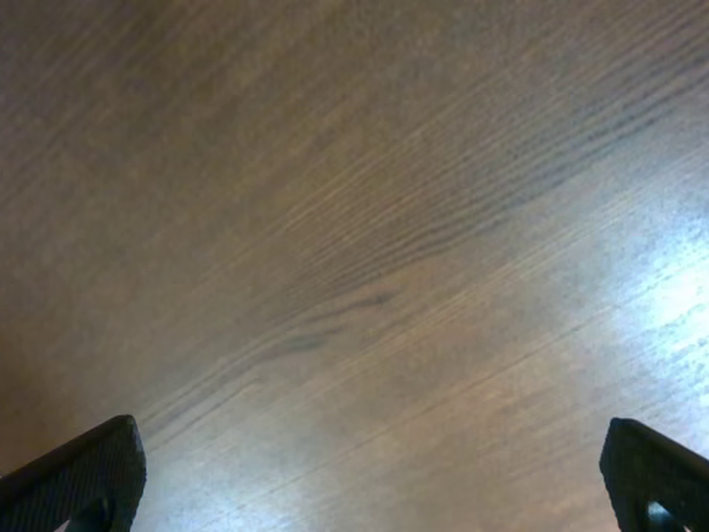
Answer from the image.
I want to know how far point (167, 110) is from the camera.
9.8 in.
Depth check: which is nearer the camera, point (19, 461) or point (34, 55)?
Point (34, 55).
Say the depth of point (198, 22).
9.2 in.
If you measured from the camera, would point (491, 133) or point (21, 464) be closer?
Point (491, 133).
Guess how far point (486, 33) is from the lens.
8.6 in.
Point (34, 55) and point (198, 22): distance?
3.5 in.
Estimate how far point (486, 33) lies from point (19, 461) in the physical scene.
16.2 in.
